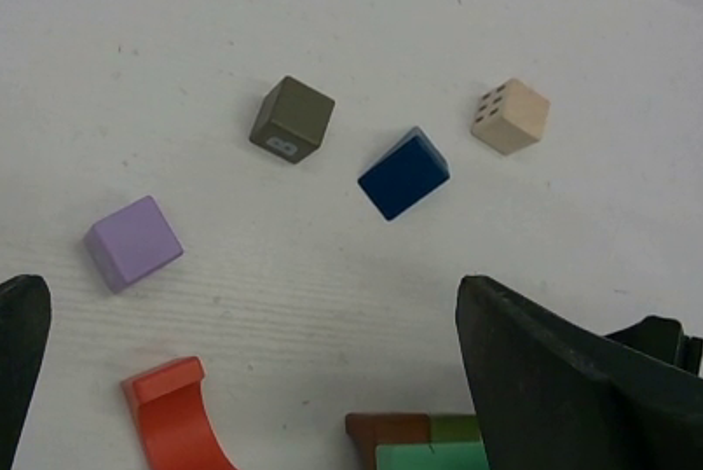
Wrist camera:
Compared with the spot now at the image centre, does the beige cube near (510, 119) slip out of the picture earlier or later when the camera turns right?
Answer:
Later.
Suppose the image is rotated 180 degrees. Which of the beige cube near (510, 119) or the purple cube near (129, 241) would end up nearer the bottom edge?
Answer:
The beige cube.
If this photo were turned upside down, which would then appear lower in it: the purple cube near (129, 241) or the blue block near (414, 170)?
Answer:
The blue block.
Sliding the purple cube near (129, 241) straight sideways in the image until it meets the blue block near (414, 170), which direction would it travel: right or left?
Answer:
Right.
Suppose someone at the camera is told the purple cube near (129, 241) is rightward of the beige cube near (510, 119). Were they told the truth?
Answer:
No.
